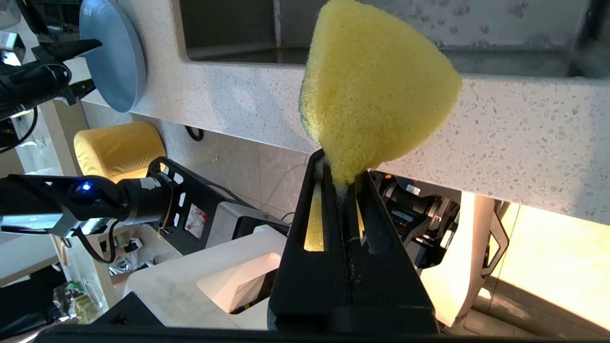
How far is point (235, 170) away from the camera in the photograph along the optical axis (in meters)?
1.915

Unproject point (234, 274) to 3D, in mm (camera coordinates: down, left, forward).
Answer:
(123, 87, 370)

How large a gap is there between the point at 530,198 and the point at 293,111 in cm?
24.7

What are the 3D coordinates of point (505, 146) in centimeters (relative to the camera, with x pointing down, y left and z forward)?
(-2.0, -16.0, 24.5)

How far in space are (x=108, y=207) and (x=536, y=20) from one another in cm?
65.4

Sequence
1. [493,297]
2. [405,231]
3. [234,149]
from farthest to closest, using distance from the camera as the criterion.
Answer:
[234,149]
[493,297]
[405,231]

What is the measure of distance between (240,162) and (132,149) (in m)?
0.885

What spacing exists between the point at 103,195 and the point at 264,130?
31.0 cm

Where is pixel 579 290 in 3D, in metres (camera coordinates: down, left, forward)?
(0.396, -0.911, 1.016)

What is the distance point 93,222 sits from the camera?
49.1cm

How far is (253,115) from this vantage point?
0.407 m

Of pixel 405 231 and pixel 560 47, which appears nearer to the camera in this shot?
pixel 560 47

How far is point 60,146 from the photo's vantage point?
3.452 ft

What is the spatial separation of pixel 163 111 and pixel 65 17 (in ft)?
1.833

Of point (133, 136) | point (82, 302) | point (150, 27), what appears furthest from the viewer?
point (133, 136)

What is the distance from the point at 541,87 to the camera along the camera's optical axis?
219 mm

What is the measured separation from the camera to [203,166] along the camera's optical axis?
2.113m

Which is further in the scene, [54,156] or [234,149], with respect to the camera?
[234,149]

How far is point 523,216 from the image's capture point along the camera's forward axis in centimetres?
106.2

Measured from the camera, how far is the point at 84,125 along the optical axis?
3.020 meters

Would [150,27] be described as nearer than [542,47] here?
No

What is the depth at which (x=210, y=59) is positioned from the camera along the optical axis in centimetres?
45.1

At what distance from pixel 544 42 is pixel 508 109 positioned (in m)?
0.201
